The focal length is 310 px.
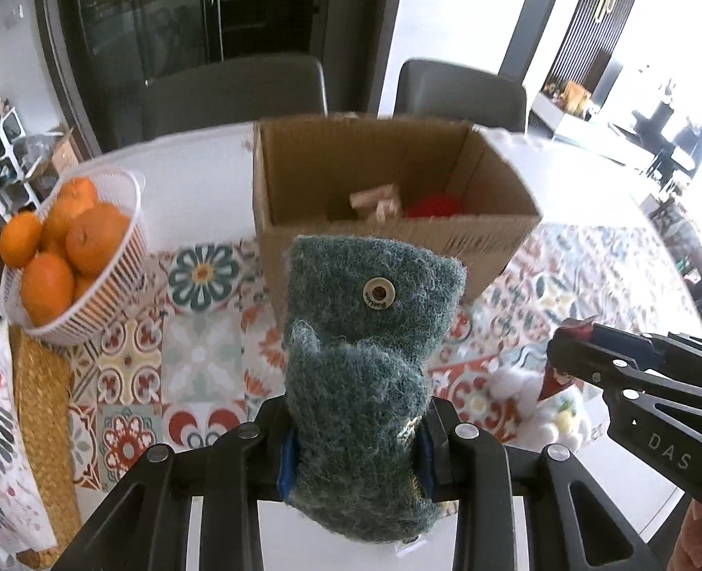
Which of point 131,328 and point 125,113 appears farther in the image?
point 125,113

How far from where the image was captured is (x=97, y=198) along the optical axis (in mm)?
330

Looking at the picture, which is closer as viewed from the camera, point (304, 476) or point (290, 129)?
point (304, 476)

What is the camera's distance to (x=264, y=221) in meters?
0.192

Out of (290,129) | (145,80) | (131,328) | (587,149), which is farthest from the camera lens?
(587,149)

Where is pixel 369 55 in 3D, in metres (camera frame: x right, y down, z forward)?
(0.080, -1.090, 1.178)

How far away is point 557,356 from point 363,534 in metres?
0.126

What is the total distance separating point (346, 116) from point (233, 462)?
0.961 ft

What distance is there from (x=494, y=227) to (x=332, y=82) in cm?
155.2

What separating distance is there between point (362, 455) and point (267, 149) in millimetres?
286

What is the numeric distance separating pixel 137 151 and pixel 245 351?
1.564 ft

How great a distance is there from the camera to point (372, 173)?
13.23 inches

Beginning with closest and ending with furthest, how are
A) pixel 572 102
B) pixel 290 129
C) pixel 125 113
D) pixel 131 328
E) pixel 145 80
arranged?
pixel 290 129 → pixel 131 328 → pixel 145 80 → pixel 125 113 → pixel 572 102

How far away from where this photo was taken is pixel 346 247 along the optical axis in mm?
108

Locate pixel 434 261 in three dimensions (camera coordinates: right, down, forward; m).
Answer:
(0.029, -0.008, 0.107)

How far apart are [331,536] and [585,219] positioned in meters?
0.660

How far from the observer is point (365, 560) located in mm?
202

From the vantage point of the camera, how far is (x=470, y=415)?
0.285m

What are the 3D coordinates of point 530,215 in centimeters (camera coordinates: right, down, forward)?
(16.0, -6.4, 24.2)

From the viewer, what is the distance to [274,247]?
0.197 m

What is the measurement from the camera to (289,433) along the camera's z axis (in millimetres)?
79

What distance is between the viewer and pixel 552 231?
1.462 ft

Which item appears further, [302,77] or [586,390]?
[302,77]
